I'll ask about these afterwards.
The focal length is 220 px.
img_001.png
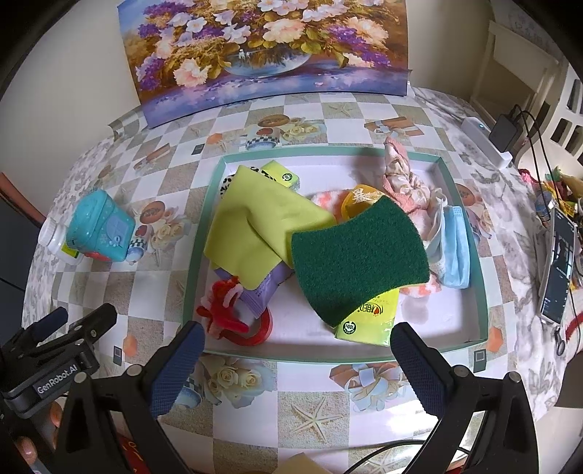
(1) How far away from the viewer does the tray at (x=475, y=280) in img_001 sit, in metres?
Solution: It's about 0.178 meters away.
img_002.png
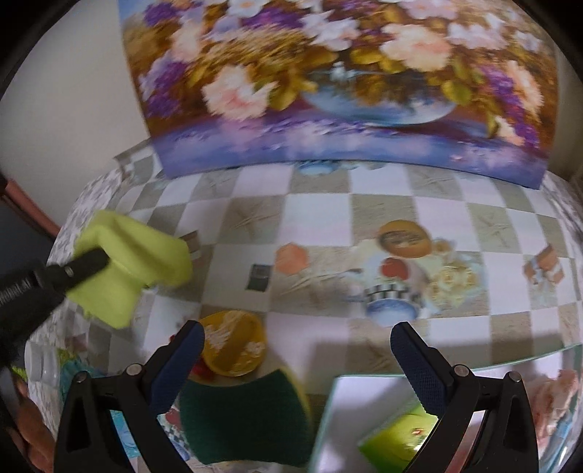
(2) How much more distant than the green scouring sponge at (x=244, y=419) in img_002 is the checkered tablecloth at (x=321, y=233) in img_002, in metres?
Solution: Something like 0.086 meters.
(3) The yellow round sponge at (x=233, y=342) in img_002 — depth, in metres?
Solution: The camera is 0.169 meters from the yellow round sponge at (x=233, y=342) in img_002.
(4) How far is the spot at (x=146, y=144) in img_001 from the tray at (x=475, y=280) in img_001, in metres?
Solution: It comes to 0.621 meters.
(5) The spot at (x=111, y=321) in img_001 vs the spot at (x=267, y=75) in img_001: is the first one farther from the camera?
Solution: no
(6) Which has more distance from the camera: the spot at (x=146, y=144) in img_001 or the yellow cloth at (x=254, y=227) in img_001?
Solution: The spot at (x=146, y=144) in img_001 is the more distant one.
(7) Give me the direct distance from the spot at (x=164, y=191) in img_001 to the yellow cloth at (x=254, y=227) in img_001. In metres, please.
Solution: It comes to 0.225 meters.
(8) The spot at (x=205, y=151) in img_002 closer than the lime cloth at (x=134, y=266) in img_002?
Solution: no
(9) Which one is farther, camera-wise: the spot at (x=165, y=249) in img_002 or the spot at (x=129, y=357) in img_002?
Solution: The more distant is the spot at (x=129, y=357) in img_002.
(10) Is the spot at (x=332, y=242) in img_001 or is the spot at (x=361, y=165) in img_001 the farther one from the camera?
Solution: The spot at (x=361, y=165) in img_001 is deeper.
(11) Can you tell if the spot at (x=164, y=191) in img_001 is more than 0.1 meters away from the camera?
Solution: yes
